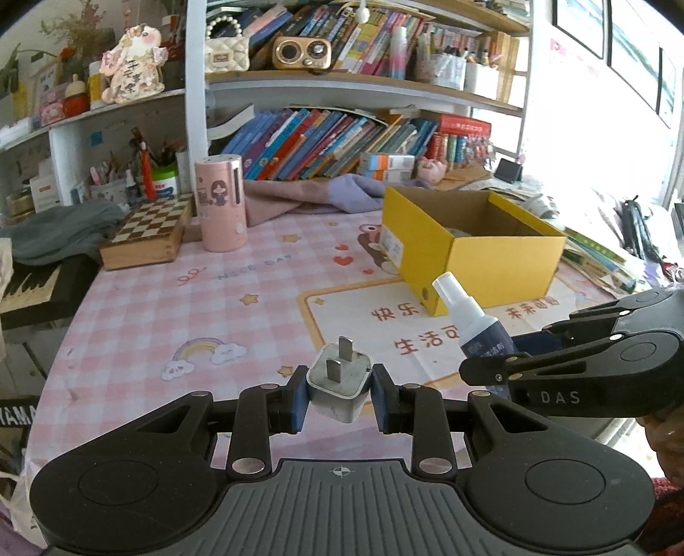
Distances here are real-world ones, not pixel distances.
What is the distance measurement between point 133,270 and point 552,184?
150.8 centimetres

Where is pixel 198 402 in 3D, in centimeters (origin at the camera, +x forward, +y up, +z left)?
(8.5, -3.2, 4.4)

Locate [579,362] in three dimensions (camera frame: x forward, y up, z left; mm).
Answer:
(110, -29, -102)

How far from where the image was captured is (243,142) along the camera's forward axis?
2.303 feet

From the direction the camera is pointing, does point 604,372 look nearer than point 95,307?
Yes

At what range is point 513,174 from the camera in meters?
0.82

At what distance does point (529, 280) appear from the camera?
1.445ft

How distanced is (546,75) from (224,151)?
1.44 metres

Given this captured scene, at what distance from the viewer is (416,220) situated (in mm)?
440

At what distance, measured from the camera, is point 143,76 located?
1.501 feet

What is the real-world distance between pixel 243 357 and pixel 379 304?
19.7cm

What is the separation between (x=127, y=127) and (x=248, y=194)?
538 millimetres

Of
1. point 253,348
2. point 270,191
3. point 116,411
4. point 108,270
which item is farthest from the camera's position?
point 270,191

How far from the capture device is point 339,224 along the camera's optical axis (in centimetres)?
66.6

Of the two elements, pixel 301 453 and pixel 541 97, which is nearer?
pixel 301 453

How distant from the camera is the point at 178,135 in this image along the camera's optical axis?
75.3 centimetres

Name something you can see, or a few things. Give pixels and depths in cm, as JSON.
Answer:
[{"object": "pink checked tablecloth", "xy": [171, 300], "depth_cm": 41.8}, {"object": "white plug adapter", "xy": [337, 386], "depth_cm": 13.0}]

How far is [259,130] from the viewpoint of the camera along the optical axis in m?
0.70
